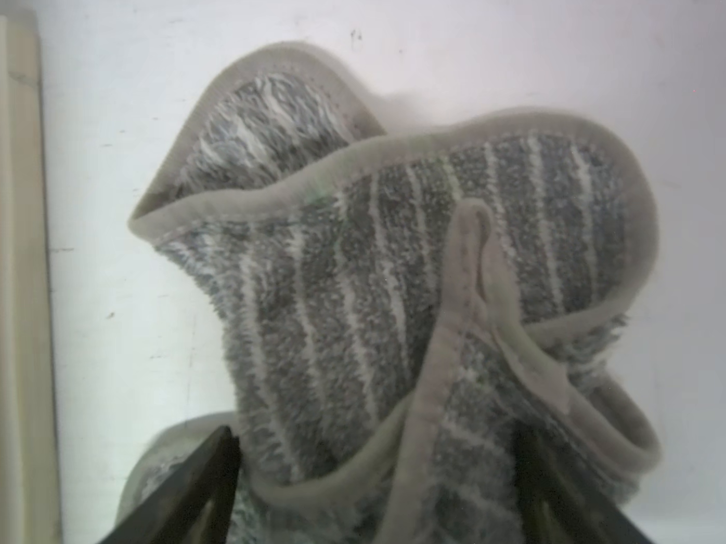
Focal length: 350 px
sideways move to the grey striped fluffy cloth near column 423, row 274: 0.015 m right
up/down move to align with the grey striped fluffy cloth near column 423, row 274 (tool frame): 0.042 m up
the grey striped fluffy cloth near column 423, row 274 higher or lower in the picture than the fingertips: higher
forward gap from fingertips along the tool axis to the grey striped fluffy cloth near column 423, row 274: 0.015 m
